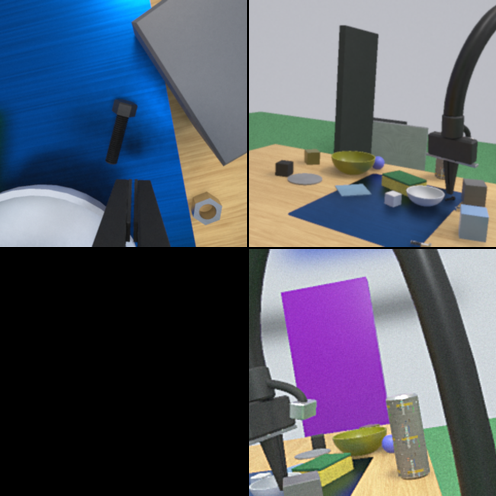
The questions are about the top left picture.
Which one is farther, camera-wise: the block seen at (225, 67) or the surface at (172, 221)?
The surface at (172, 221)

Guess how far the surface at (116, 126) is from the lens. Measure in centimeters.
12.6 cm

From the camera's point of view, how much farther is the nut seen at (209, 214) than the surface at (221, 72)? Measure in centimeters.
6.3 cm

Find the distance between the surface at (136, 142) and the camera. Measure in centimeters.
13.4 cm

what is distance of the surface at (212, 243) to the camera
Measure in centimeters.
14.5 cm

